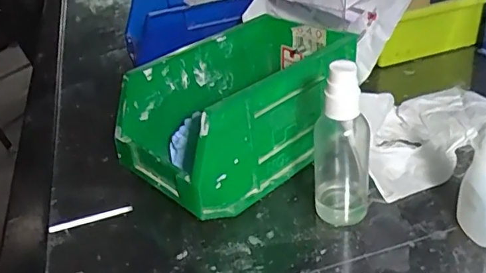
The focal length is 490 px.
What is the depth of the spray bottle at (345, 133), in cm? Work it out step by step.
Endpoints: (342, 59), (342, 226)
Real size ≈ 10.5 cm
Apparent size = 226 - 59 = 167 px
Depth = focal length * real size / apparent size = 490 * 10.5 / 167 = 30.8 cm
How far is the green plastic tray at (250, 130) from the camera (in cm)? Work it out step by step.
Endpoints: (117, 156), (355, 56)
Real size ≈ 20.1 cm
Apparent size = sqrt((355 - 117)^2 + (156 - 56)^2) = 258 px
Depth = focal length * real size / apparent size = 490 * 20.1 / 258 = 38.2 cm
